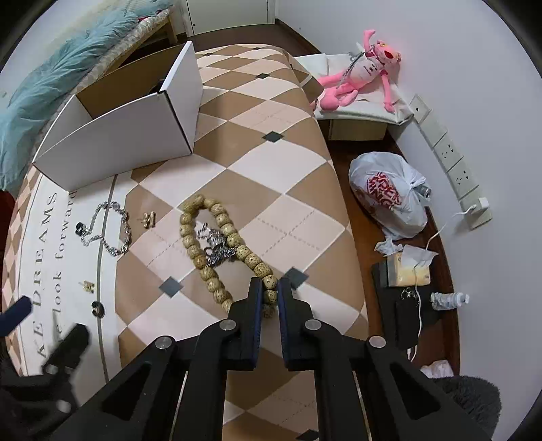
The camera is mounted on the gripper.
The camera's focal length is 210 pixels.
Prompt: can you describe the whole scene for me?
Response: a gripper with dark jaws reaches over a table with a brown and cream diamond pattern, where a beaded strand, a bracelet and a few small trinkets are lying near a white box. to the right there's a pink stuffed toy on a small stand, with a tied white bag, a power strip and some cables below. a bit of teal fabric shows in the top left corner.

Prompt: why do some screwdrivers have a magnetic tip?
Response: it helps hold steel screws in place while you line them up.

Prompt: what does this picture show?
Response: a gripper's dark jaws at a beaded strand on a diamond-patterned table, with small jewelry and a white box nearby.

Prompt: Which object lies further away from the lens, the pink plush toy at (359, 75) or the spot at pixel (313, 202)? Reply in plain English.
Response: Comparing the pink plush toy at (359, 75) with the spot at pixel (313, 202), the object at greater depth is the pink plush toy at (359, 75).

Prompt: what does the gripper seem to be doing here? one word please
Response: grasping

